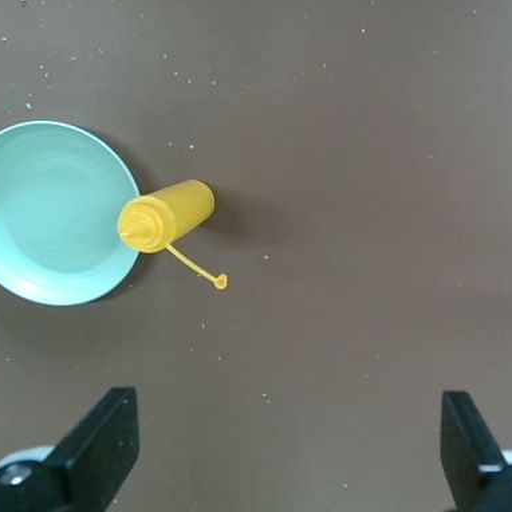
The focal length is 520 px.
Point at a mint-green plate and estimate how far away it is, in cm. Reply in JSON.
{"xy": [44, 190], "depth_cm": 56.1}
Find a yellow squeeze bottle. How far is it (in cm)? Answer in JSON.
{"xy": [154, 219], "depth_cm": 41.2}
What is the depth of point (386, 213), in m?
0.562
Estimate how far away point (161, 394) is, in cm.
60.8
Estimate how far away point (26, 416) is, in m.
0.617
